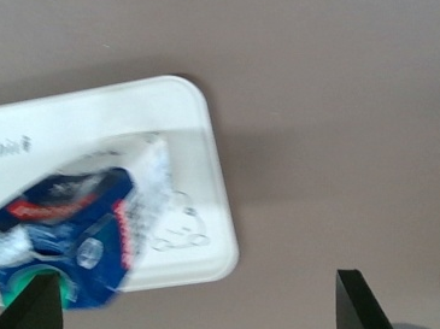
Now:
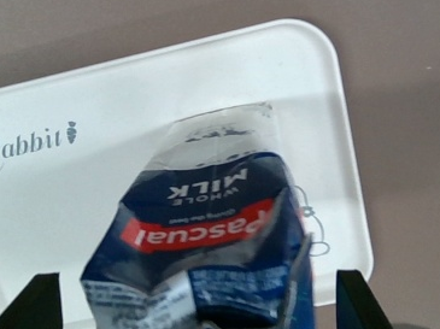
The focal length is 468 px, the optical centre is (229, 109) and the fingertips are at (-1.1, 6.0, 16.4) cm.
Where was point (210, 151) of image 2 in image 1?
[93, 164]
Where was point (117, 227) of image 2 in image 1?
[11, 204]
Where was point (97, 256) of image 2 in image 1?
out of view
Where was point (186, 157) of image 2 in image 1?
[76, 167]
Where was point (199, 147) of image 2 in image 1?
[88, 161]
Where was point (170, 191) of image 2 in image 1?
[52, 186]
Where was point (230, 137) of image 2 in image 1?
[110, 156]
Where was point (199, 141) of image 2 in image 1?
[91, 157]
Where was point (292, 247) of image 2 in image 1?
[87, 219]
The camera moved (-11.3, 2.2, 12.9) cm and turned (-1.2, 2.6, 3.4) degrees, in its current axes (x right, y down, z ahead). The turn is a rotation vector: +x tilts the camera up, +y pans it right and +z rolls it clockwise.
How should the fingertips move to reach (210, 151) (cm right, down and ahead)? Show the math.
Same point in image 1: (93, 164)
Lens distortion: small
Corrected for the turn = (93, 164) rotated by (1.2, -2.6, -3.4) degrees = (73, 163)
Disparity in x = 73 - 210 = -137 px
Pixels from centre = 73 - 229 = -156 px
Depth = (focal length * move right - pixels from centre * move ahead) / disparity = (468 * (-11.3) - (-156) * 12.9) / (-137) = (-5288.4 - (-2012.4)) / (-137) = -3276 / (-137) = 23.9 cm
Right of the camera = (x - centre x) * depth / focal length = (210 - 229) * 23.9 / 468 = -1.0 cm
Down from the camera = (y - centre y) * depth / focal length = (151 - 109) * 23.9 / 468 = 2.1 cm
From the fingertips = (right, down, depth) - fingertips = (-1.0, 2.1, 23.9) - (-1.1, 6.0, 16.4) = (0.1, -3.9, 7.5) cm
If I closed now, would that point be between the fingertips? no
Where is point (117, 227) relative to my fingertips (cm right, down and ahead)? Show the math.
Same point in image 1: (11, 204)
Lens distortion: small
Corrected for the turn = (11, 204) rotated by (1.2, -2.6, -3.4) degrees = (-8, 209)
Disparity in x = -8 - 117 = -125 px
Pixels from centre = -8 - 229 = -237 px
Depth = (focal length * move right - pixels from centre * move ahead) / disparity = (468 * (-11.3) - (-237) * 12.9) / (-125) = (-5288.4 - (-3057.3)) / (-125) = -2231.1 / (-125) = 17.8 cm
Right of the camera = (x - centre x) * depth / focal length = (117 - 229) * 17.8 / 468 = -4.3 cm
Down from the camera = (y - centre y) * depth / focal length = (227 - 109) * 17.8 / 468 = 4.5 cm
From the fingertips = (right, down, depth) - fingertips = (-4.3, 4.5, 17.8) - (-1.1, 6.0, 16.4) = (-3.2, -1.5, 1.4) cm
If I closed now, would that point be between the fingertips? no
